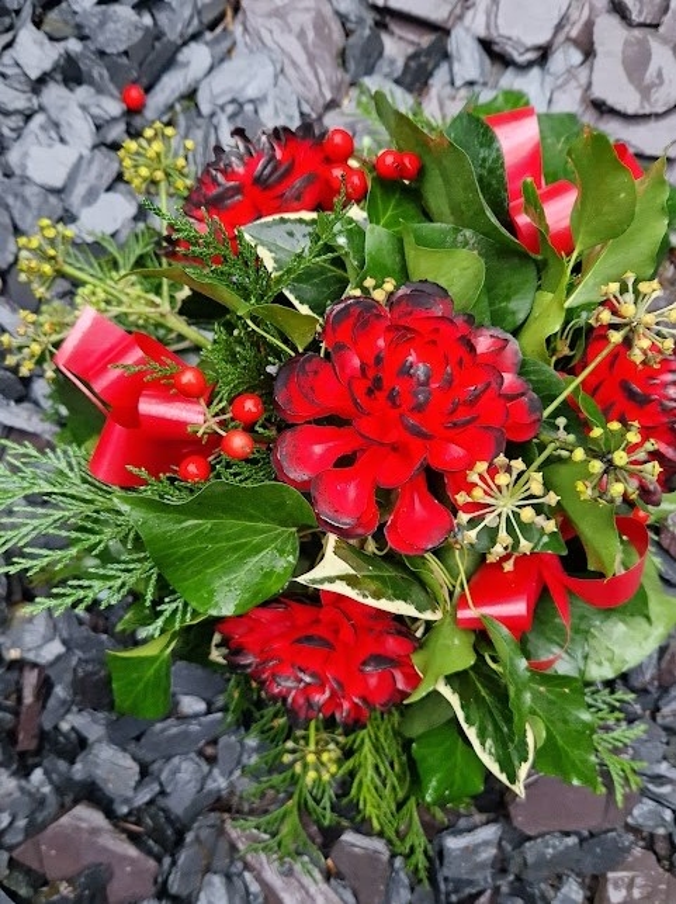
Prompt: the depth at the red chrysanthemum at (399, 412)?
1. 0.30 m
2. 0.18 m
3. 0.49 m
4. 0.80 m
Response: 3. 0.49 m

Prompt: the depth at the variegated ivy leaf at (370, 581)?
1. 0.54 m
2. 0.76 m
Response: 1. 0.54 m

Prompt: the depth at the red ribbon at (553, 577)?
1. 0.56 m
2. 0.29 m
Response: 1. 0.56 m

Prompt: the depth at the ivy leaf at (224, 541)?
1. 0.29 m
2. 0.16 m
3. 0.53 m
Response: 3. 0.53 m

